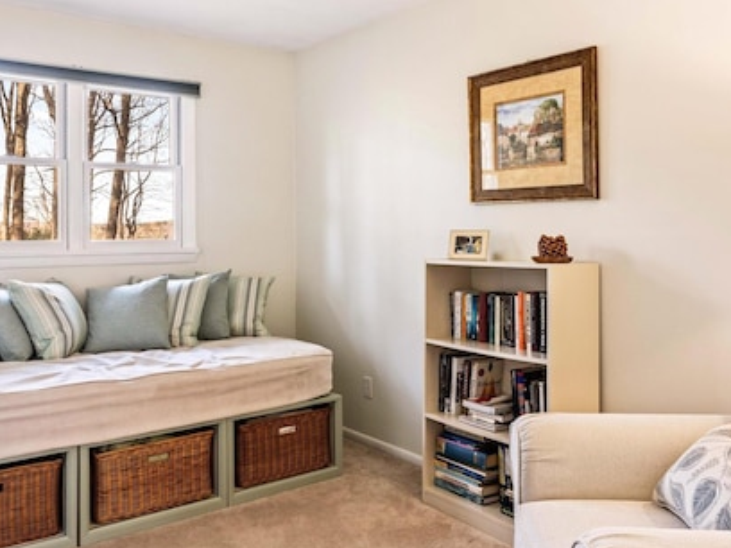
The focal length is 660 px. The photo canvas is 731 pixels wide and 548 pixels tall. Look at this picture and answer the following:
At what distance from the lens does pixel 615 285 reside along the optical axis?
103 inches

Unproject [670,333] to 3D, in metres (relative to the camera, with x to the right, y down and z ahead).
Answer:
(1.10, 0.21, 2.44)

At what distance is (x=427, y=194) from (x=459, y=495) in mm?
1436

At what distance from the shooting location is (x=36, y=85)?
341cm

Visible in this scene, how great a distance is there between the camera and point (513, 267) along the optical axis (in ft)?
9.05

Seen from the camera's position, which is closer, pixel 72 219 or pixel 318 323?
pixel 72 219

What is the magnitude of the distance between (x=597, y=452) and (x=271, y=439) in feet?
5.36

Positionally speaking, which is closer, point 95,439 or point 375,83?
point 95,439

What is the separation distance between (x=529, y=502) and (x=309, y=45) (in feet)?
10.0

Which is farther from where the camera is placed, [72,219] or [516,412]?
[72,219]

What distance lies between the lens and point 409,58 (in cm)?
343

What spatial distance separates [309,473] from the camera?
330 cm

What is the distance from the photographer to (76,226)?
139 inches

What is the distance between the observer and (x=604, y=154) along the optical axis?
2613mm

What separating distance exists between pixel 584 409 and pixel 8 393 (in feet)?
7.18

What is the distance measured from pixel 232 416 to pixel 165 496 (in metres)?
0.43

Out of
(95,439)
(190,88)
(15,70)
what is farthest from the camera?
(190,88)

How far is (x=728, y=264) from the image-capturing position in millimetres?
2275

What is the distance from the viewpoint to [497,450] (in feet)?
9.47

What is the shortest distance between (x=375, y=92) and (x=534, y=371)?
69.9 inches

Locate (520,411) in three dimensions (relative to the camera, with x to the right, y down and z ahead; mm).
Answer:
(626, 552, 2749)

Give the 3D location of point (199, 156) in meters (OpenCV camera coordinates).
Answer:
(-1.00, -0.71, 3.93)

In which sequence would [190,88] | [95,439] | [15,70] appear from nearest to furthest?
[95,439] < [15,70] < [190,88]
